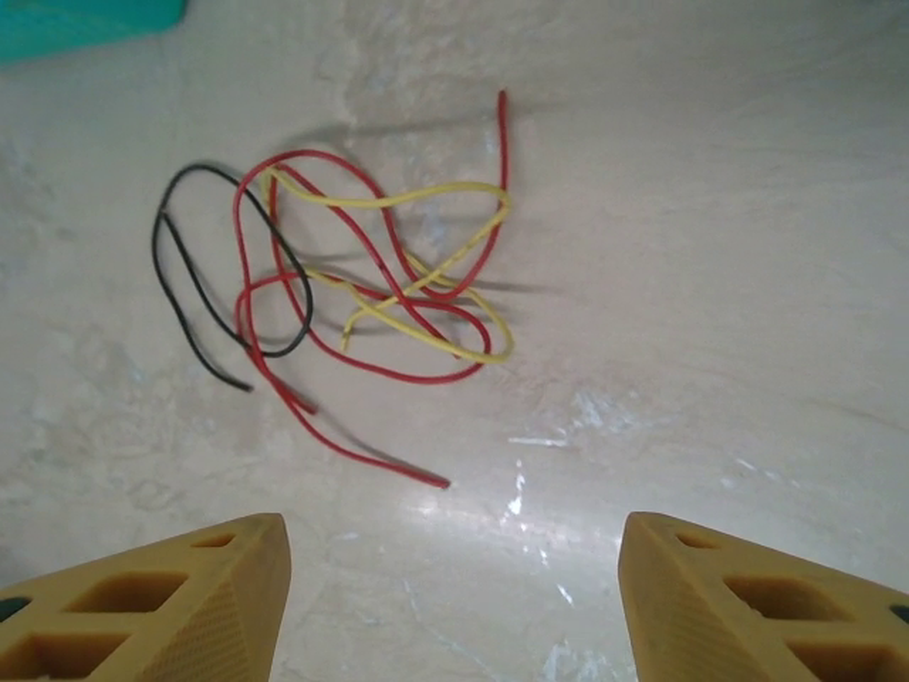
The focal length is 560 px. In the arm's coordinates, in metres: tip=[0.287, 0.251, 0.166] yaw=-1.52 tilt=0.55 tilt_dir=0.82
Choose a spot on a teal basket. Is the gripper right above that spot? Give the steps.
Teal basket: pixel (36, 27)
Going straight down, the gripper lands at: (602, 392)
Error right in the picture ≈ -0.260 m
Error up in the picture ≈ 0.168 m
Picture right, in the arm's axes = (cos(yaw), sin(yaw)) = (cos(-1.52), sin(-1.52)) = (0.051, -0.999)
Picture up, in the arm's axes = (-sin(yaw), cos(yaw)) = (0.999, 0.051)
Move = error right × picture right + error up × picture up = -0.260 × (0.051, -0.999) + 0.168 × (0.999, 0.051) = (0.155, 0.268) m
Goal = tip + move = (0.287, 0.251) + (0.155, 0.268) = (0.442, 0.519) m
Length of the move = √(0.155² + 0.268²) = 0.310 m
Lined up (within 0.02 m)? 0.310 ≥ 0.02, so no
